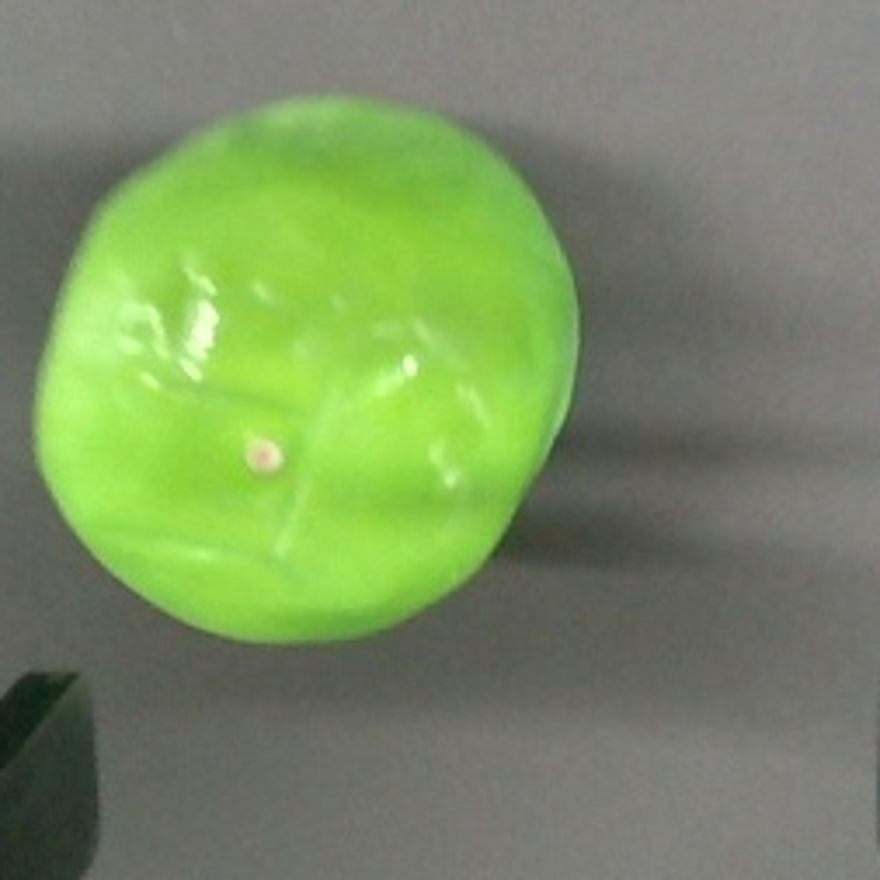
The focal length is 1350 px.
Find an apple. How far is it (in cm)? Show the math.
Location: (304, 370)
Opposite edges: (77, 253), (535, 482)
Span in pixels = sqrt((535 - 77)**2 + (482 - 253)**2) = 512 px
Physical span ~ 6.7 cm
Distance = focal length * physical span / span in pixels = 1350 * 6.7 / 512 = 17.7 cm
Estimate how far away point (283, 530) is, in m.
0.17
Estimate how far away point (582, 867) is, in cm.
26.2
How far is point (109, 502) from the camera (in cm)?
16.4
